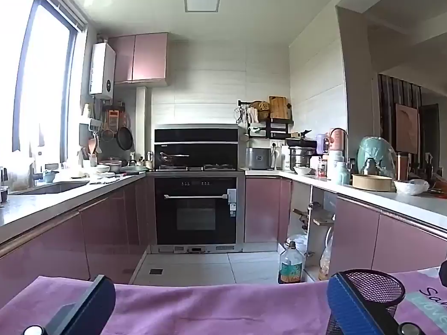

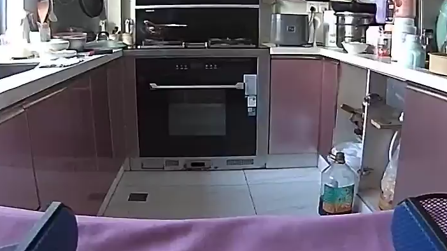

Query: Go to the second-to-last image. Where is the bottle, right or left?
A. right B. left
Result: A.
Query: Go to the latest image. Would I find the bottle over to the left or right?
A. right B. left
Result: A.
